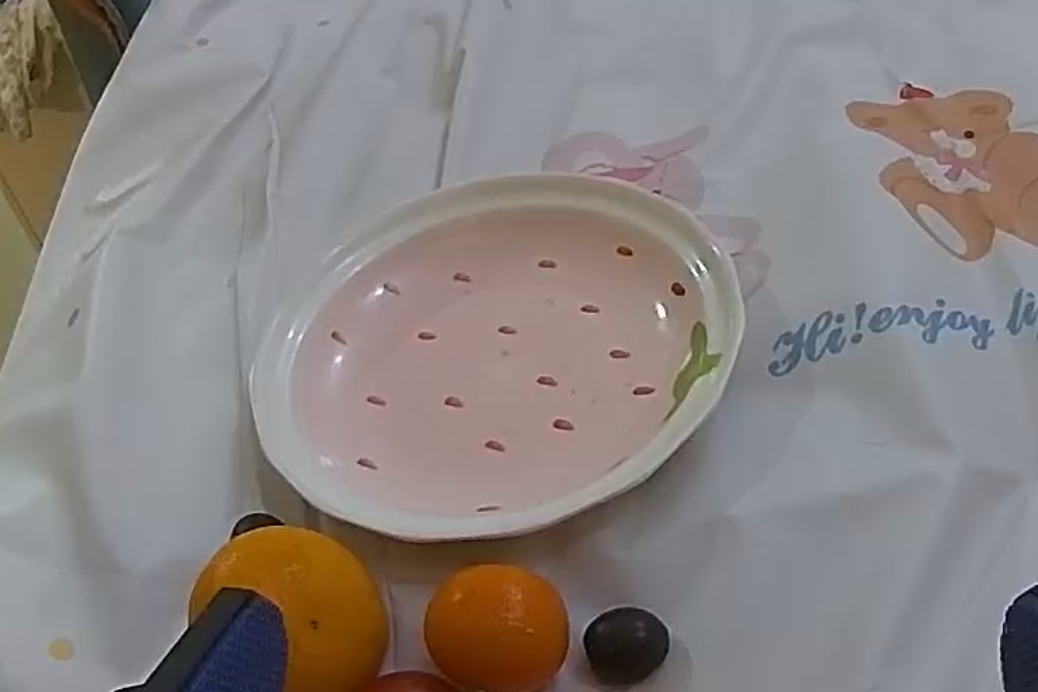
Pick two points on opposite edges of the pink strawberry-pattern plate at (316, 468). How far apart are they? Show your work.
Actual size ≈ 19.6 cm
Edge pixels: (254, 409), (743, 305)
Size in the image = √((743 − 254)² + (409 − 305)²) = 500 px
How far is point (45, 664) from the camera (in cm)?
23.8
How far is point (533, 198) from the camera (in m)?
0.401
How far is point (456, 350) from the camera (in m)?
0.366
